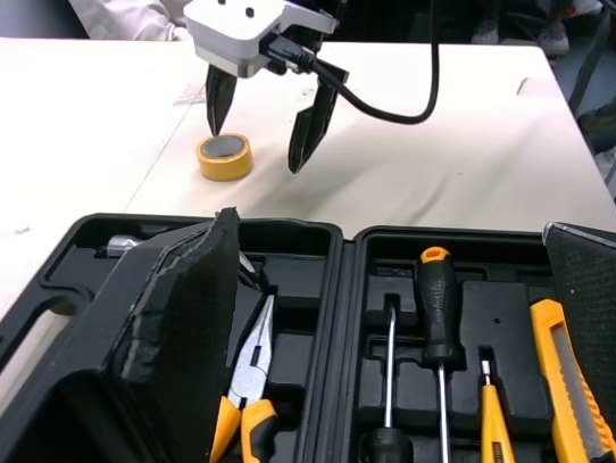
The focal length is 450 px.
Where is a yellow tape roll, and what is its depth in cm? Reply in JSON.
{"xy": [223, 154], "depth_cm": 40.8}
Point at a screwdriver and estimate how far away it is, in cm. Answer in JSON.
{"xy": [388, 448], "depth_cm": 20.0}
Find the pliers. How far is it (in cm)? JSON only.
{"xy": [256, 420], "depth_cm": 21.5}
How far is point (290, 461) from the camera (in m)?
0.201
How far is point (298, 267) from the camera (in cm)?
29.2
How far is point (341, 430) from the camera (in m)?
0.208
